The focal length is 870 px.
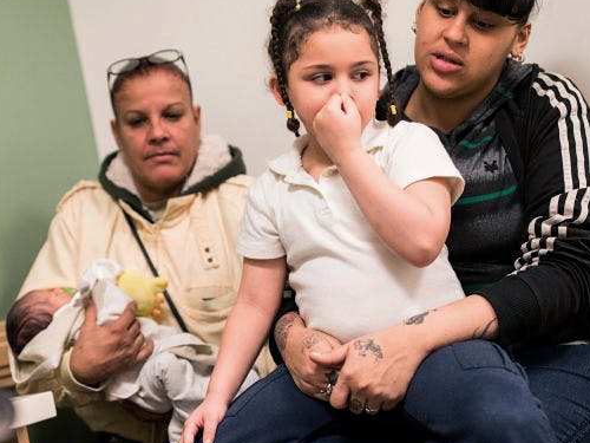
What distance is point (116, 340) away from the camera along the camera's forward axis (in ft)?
5.41

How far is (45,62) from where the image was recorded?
7.69ft

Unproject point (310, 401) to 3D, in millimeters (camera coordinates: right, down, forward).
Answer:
(24, 279, 1363)

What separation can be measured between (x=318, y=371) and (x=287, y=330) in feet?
0.46

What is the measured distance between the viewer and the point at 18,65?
2.24 m

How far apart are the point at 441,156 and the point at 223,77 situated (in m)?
1.04

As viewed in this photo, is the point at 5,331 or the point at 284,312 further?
the point at 5,331

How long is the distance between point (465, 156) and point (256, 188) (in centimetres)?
38

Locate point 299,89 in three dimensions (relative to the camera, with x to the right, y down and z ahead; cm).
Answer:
(1, -22, 145)

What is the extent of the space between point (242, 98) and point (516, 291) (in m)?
1.11

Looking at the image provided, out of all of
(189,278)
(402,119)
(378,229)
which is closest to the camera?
(378,229)

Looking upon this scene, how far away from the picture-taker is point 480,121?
1606 millimetres

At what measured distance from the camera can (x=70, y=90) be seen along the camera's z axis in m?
2.42

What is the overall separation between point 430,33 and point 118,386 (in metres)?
0.88

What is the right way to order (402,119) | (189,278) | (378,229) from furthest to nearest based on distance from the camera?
(189,278) > (402,119) > (378,229)

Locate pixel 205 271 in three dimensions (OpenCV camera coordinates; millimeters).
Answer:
(-196, 109, 1906)

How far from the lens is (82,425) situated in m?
2.25

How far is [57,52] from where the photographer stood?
240cm

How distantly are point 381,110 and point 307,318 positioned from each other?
15.7 inches

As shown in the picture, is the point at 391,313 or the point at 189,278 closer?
the point at 391,313

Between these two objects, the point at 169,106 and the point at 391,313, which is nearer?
the point at 391,313

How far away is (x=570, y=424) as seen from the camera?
1.34m

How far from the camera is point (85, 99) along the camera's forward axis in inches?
97.9
